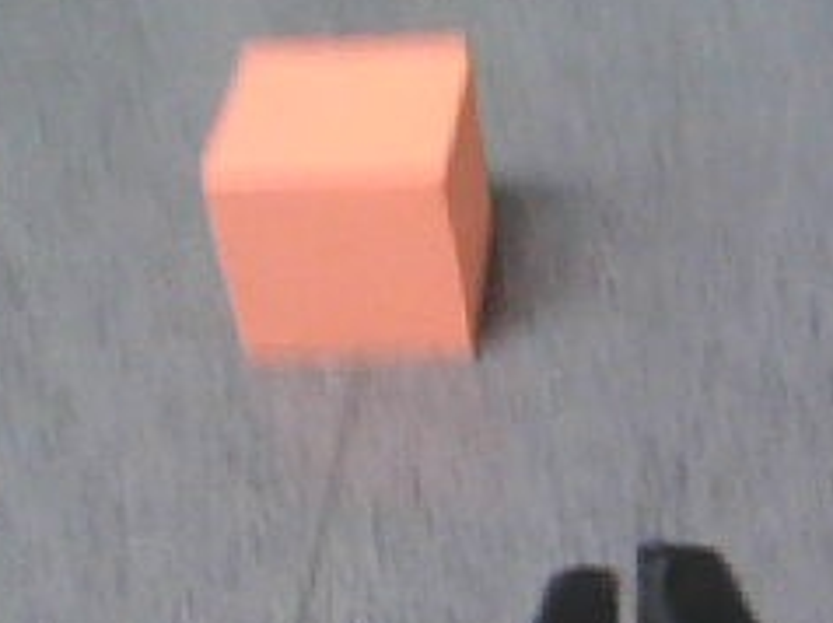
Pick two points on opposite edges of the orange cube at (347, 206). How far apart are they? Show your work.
Real span ≈ 8.5 cm
Edge pixels: (343, 41), (352, 356)
Span in pixels = √((352 - 343)² + (356 - 41)²) = 315 px
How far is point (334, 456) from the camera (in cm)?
42.7
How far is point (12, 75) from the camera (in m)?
0.583
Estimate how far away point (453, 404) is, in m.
0.439
